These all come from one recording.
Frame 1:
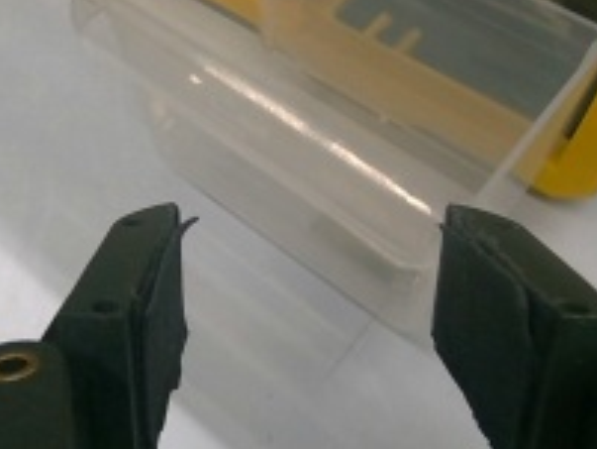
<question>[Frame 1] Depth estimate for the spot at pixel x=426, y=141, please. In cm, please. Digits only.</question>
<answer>26.7</answer>
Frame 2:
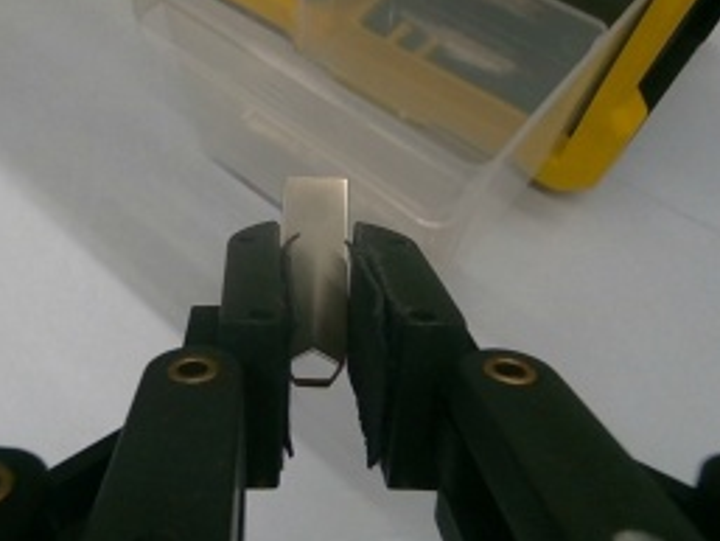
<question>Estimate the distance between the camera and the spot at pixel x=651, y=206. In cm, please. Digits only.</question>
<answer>27.9</answer>
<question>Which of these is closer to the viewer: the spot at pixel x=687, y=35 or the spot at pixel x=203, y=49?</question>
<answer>spot at pixel x=203, y=49</answer>
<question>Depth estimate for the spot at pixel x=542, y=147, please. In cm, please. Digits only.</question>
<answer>21.5</answer>
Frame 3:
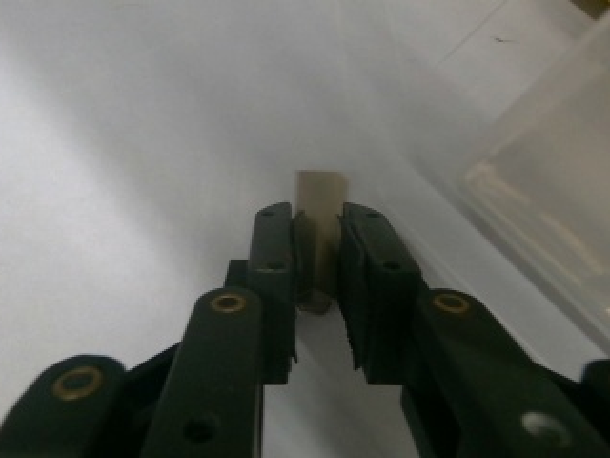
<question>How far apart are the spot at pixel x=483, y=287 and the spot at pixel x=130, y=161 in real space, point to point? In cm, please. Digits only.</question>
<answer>10.4</answer>
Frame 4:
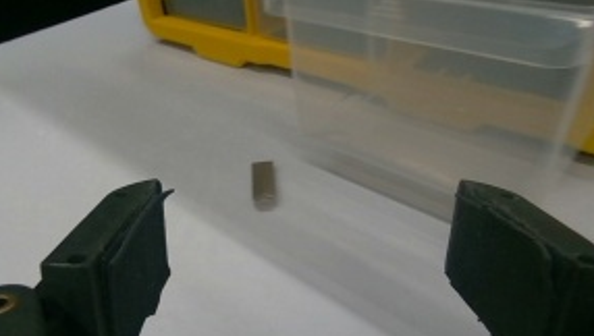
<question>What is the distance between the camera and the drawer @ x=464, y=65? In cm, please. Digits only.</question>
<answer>15.5</answer>
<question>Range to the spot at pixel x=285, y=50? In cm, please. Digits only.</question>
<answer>33.3</answer>
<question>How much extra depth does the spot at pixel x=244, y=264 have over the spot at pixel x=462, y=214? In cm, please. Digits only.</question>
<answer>9.5</answer>
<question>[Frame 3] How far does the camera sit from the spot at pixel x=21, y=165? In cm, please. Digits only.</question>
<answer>11.4</answer>
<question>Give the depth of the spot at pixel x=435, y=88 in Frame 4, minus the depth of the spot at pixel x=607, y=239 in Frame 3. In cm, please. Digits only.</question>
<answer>4.8</answer>
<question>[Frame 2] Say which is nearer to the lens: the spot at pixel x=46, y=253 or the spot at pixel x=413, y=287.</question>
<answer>spot at pixel x=413, y=287</answer>
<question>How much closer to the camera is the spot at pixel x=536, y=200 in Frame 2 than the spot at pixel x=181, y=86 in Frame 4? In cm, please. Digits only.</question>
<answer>7.8</answer>
